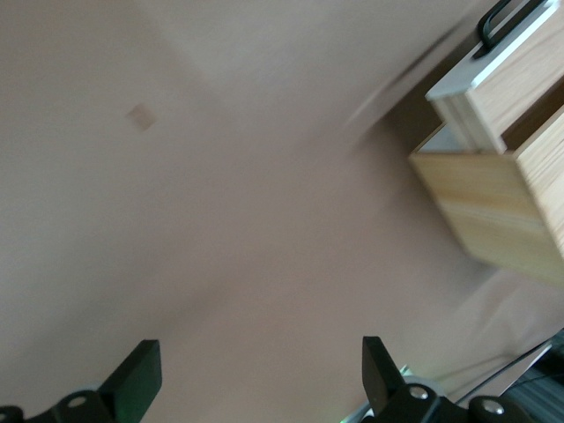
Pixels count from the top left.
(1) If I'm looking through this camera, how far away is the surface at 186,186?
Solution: 48.9 cm
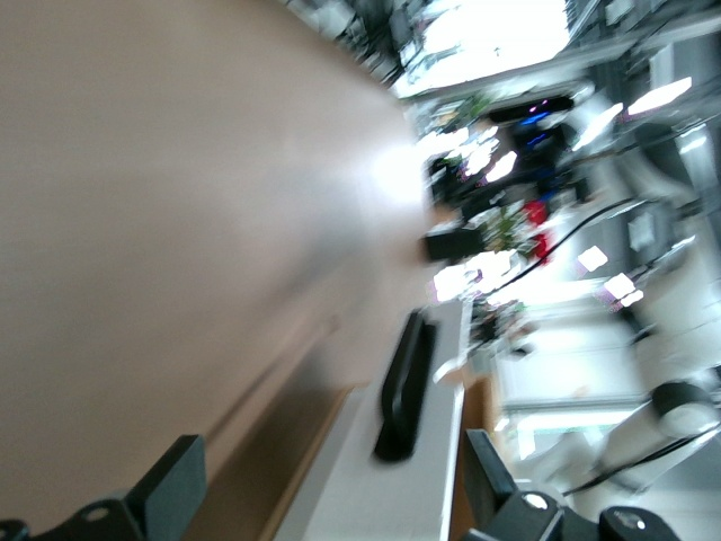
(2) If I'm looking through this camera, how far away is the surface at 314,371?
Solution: 53.0 cm
